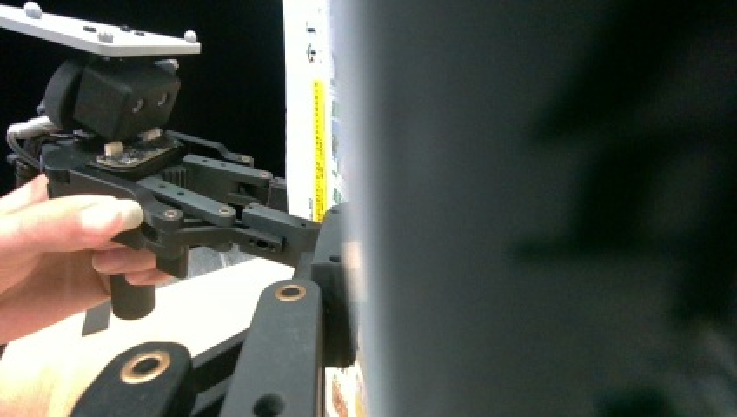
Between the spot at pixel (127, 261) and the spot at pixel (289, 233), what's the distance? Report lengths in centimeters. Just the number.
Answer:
9.3
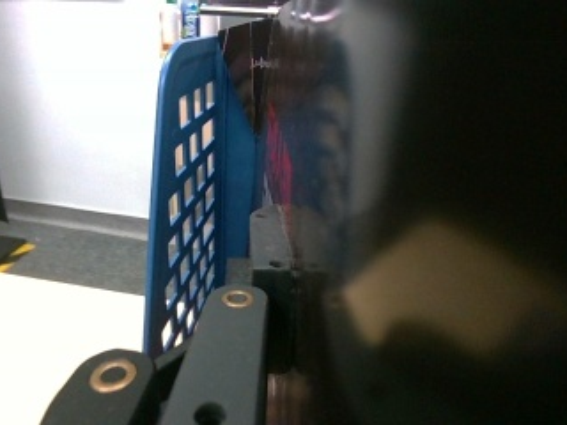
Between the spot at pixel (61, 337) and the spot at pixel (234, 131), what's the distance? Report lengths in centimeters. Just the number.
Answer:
28.8
